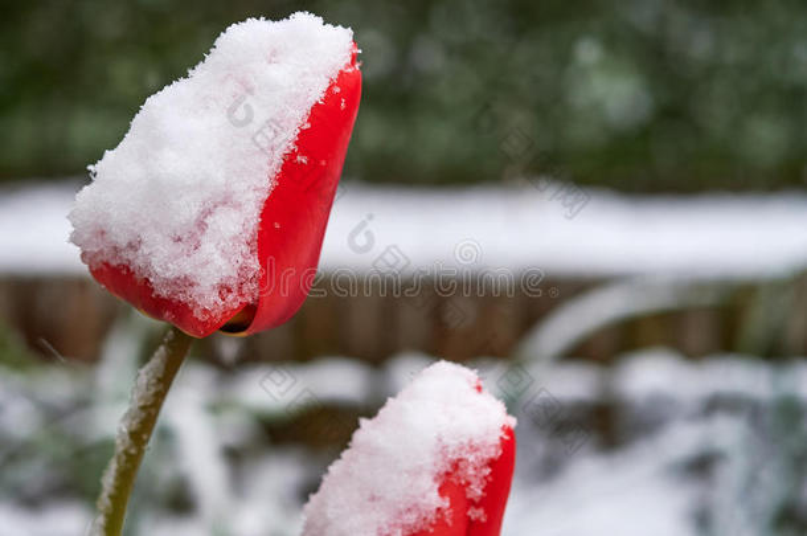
**I want to know how far the point at x=390, y=444 is from the camera. Answer in centimeters. Reply in plain English.**
Estimated at 25.4cm.

**Say the depth of the snow cap on flower near x=226, y=178. Answer in centimeters. Reply in plain English.**
Depth: 23.5cm.

**Camera-to-red tulip near x=275, y=228 range in centimeters? Reply in plain English.**
It's 23.8cm away.

**Would you say the point at x=466, y=393 lies more than 62cm from where the camera is?**
No.

**Camera distance of the point at x=320, y=151 in centimeters? Reply in plain English.**
Close to 23.4cm.

**camera to the point at x=183, y=285 distance pls
Answer in centimeters. Reply in plain English.**
23.6cm or so.

